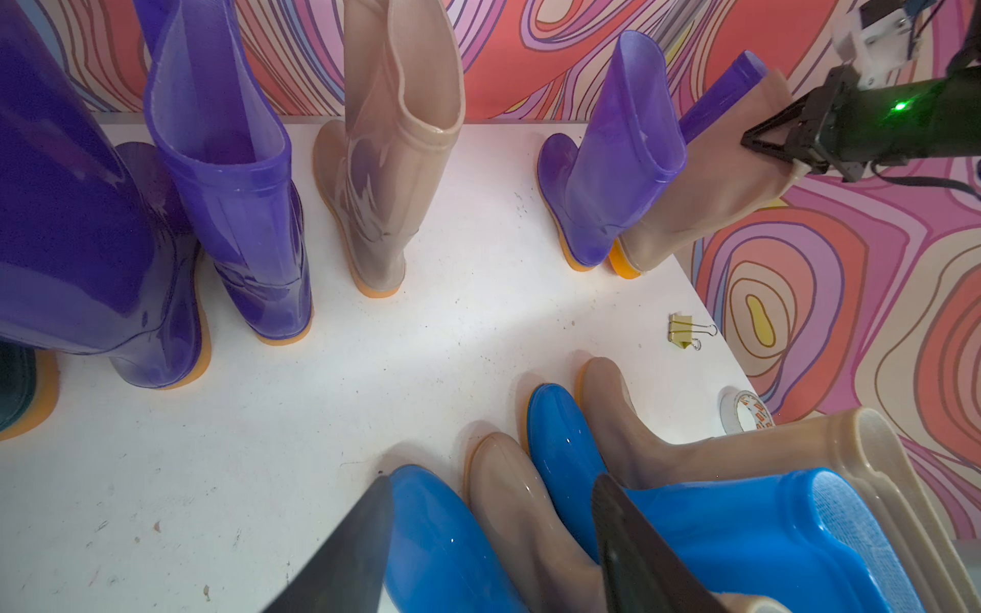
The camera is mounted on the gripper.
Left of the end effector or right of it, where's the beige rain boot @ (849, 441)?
Right
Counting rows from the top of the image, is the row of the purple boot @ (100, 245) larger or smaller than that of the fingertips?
Smaller
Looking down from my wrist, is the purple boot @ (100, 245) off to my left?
Yes
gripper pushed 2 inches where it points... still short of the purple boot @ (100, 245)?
Yes
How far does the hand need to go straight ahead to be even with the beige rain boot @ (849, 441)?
9.9 centimetres
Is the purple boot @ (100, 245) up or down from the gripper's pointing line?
Up
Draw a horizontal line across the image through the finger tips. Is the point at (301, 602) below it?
Yes
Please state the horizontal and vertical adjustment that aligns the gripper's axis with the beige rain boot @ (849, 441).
Right: 23.5 centimetres, down: 9.1 centimetres
